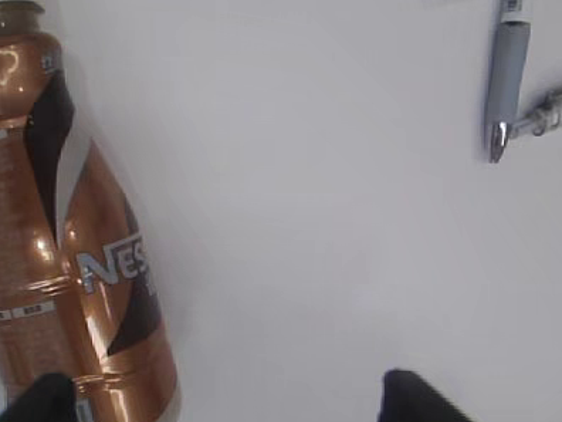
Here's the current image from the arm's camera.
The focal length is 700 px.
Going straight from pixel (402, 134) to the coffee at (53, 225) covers 0.150 m.
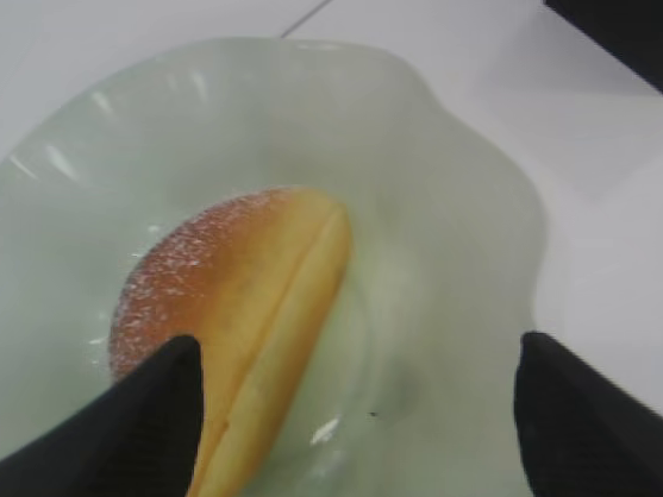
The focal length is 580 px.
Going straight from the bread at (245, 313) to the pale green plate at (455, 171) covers 0.097 m.
